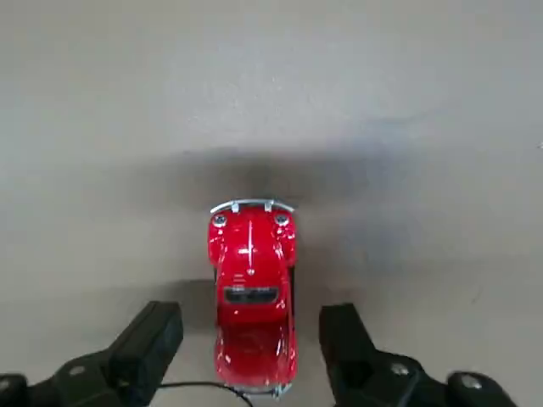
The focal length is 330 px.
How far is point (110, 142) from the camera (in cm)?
16.8
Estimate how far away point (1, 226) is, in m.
0.177
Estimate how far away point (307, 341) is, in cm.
18.8
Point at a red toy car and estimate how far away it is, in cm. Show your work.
Pixel: (251, 236)
Opposite edges: (217, 298), (293, 297)
Size in the image = √((293 − 217)² + (298 − 297)²) = 76 px
Real size ≈ 3.4 cm
Distance = focal length × real size ÷ size in the image = 330 × 3.4 ÷ 76 = 14.8 cm
